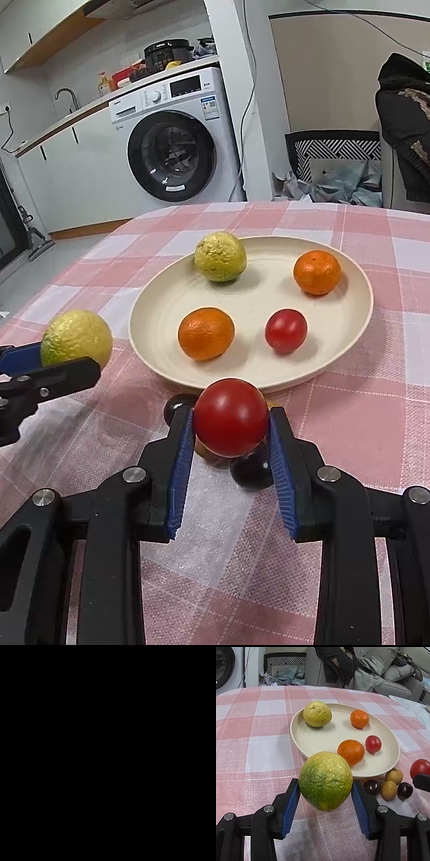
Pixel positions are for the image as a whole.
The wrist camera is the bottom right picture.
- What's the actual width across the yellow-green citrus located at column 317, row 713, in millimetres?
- 49 millimetres
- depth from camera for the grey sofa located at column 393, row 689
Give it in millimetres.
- 1232 millimetres
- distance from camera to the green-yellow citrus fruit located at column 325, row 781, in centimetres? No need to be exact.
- 10 centimetres
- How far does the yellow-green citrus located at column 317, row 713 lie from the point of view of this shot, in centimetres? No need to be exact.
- 23 centimetres
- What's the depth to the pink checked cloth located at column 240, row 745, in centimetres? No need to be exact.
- 20 centimetres
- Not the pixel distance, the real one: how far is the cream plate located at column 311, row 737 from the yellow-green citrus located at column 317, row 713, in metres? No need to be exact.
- 0.04 metres
